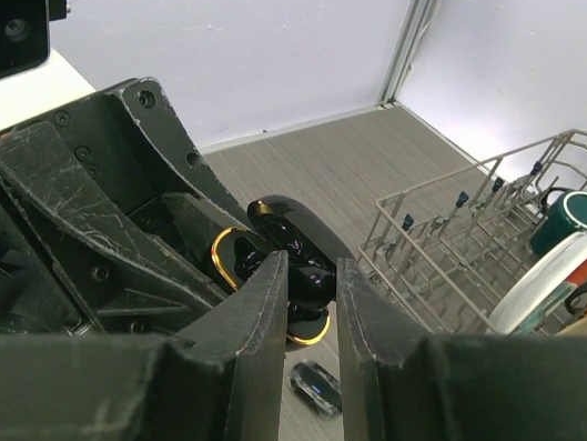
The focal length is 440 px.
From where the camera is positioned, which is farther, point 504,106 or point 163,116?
point 504,106

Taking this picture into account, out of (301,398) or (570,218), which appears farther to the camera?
(570,218)

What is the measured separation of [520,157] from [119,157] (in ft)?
2.477

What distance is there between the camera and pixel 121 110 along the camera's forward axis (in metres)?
0.181

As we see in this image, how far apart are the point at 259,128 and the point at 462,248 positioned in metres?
0.427

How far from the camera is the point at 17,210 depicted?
0.168 metres

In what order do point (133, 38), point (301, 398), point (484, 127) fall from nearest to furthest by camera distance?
point (301, 398) < point (133, 38) < point (484, 127)

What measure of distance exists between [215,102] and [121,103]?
570mm

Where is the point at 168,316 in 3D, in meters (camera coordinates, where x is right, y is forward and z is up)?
(-0.049, 0.172, -0.037)

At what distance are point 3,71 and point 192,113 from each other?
1.848ft

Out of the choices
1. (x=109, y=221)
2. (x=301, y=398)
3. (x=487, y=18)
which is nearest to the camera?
(x=109, y=221)

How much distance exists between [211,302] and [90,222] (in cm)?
5.1

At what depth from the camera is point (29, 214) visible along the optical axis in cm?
16.1

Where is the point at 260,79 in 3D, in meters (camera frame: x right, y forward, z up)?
(-0.056, 0.743, 0.241)

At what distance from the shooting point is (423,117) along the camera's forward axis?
920mm

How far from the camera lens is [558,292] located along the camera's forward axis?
47.9cm

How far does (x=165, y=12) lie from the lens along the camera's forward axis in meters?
0.579

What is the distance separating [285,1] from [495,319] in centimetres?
54.7

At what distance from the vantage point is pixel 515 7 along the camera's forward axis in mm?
691

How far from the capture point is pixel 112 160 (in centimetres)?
18.8

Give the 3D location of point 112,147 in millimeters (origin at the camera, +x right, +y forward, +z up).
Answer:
(-76, 187, 31)

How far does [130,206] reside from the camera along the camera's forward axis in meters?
0.193

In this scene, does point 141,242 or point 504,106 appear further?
point 504,106
